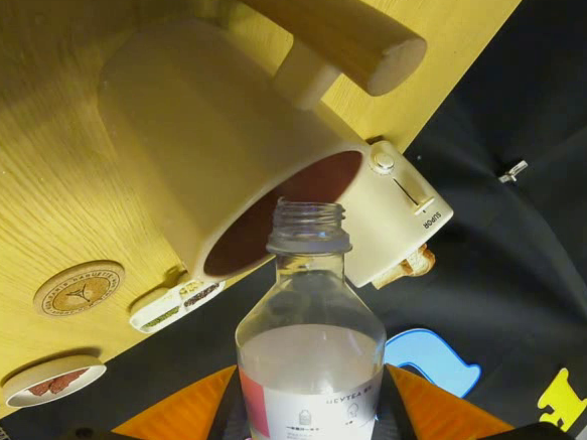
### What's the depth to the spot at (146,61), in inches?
4.3 in.

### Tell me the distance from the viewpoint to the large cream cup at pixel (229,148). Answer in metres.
0.085 m.

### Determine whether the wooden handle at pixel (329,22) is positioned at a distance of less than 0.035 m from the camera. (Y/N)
N.

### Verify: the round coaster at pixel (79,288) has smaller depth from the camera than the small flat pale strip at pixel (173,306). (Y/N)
Y.

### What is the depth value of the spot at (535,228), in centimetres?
87.9 cm.

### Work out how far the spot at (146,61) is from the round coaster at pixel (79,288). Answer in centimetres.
21.9 cm.

